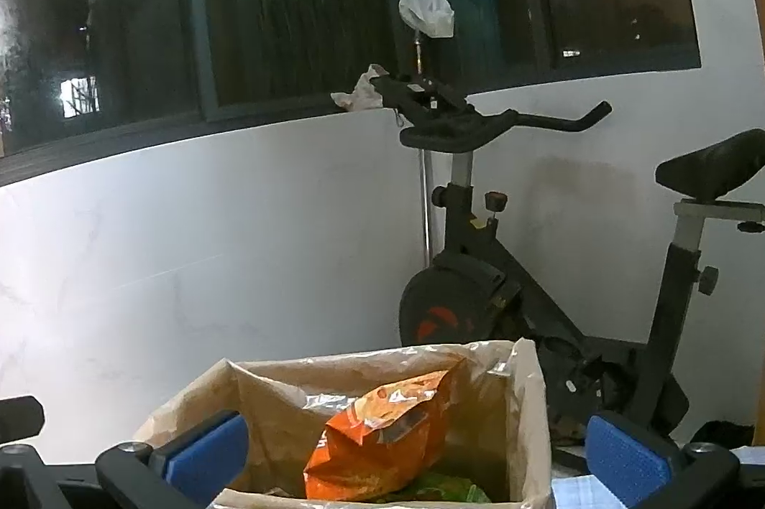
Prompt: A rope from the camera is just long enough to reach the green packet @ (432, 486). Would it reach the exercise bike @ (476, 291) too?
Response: No

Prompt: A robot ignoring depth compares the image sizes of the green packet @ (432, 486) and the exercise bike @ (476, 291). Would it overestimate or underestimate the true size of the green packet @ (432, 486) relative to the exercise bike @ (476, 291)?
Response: Overestimate

